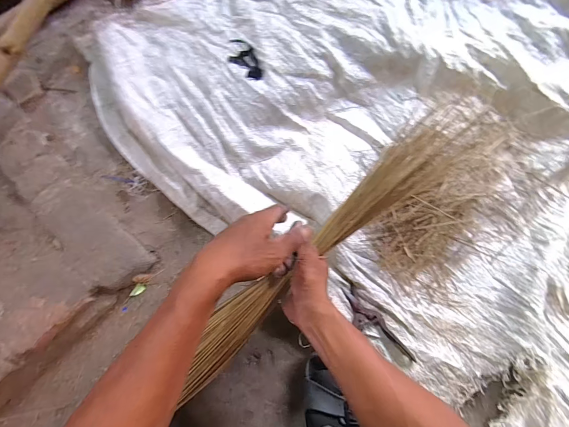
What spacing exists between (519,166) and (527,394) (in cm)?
39.5

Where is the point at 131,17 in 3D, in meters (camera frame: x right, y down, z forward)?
(-0.314, -0.403, 0.590)

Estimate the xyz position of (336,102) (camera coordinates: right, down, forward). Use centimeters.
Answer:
(10.5, -22.6, 58.4)

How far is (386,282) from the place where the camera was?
527mm

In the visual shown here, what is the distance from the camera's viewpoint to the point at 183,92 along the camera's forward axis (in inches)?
22.10

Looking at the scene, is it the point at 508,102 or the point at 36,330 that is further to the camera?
the point at 508,102

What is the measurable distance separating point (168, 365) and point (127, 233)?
0.358m

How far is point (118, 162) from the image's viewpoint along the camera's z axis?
55.3 centimetres

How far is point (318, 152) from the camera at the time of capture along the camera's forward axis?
564mm

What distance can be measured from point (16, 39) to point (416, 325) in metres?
0.884

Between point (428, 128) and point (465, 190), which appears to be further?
point (428, 128)

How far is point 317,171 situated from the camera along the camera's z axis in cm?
54.8

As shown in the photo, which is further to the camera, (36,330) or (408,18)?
(408,18)

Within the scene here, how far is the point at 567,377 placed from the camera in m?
0.480

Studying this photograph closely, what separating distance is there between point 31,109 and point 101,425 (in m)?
0.645

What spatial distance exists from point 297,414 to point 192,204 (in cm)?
42.0

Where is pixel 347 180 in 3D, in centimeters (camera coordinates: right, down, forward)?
(12.1, -6.4, 55.5)

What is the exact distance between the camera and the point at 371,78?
580 mm

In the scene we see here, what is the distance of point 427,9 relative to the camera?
1.871 feet

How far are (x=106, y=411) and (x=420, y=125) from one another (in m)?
0.641

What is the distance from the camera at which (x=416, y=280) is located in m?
0.525
